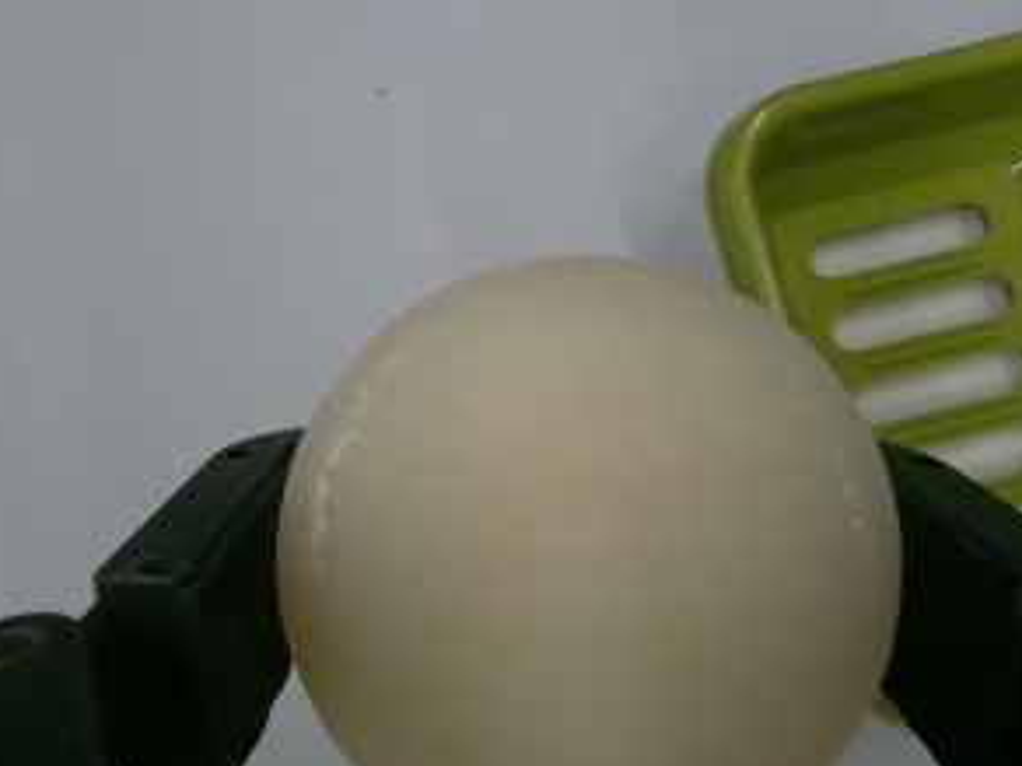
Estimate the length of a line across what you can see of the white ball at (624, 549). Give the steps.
Physical span ≈ 6.2 cm
Opposite edges: (281, 549), (897, 549)
Span in pixels = 897 - 281 = 616 px
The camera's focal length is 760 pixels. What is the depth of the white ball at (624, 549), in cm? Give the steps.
Depth = focal length * physical span / span in pixels = 760 * 6.2 / 616 = 7.6 cm
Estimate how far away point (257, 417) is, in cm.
18.0
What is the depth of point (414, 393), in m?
0.075
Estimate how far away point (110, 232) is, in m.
0.187
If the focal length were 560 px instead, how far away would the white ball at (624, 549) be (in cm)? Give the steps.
Depth = focal length * physical span / span in pixels = 560 * 6.2 / 616 = 5.6 cm
